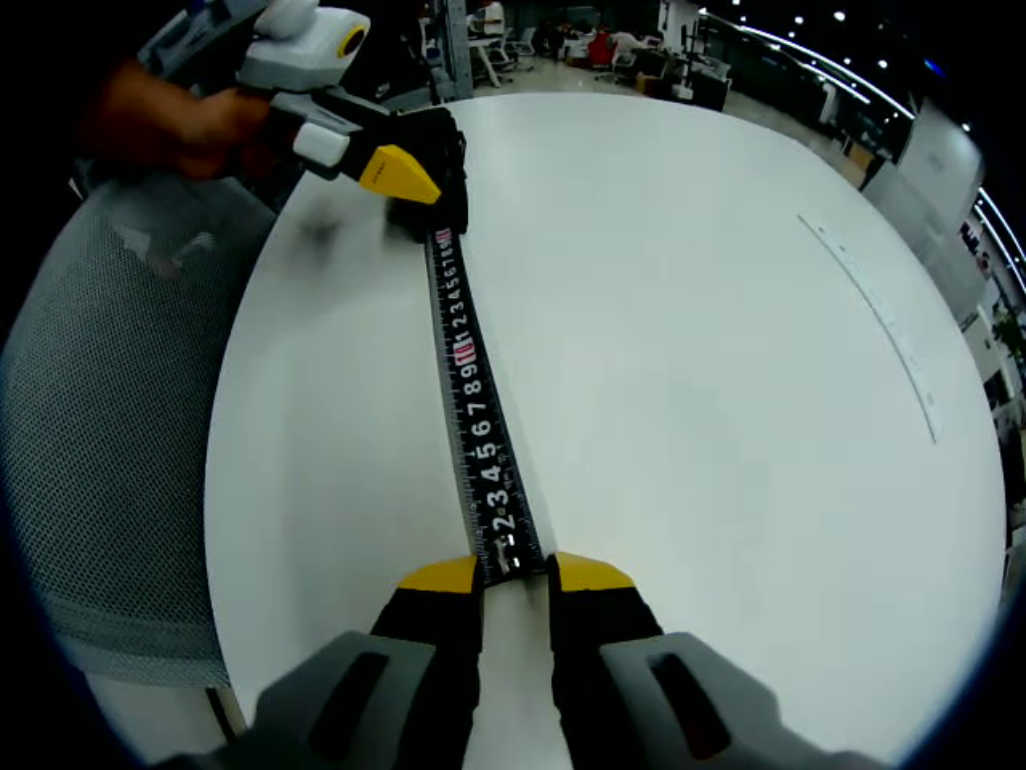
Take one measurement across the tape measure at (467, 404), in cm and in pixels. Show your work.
Physical size ≈ 2.3 cm
Endpoints: (447, 410), (498, 397)
Size in the image = √((498 − 447)² + (410 − 397)²) = 53 px
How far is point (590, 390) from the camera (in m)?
0.16
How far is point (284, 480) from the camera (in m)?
0.14
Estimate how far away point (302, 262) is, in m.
0.22
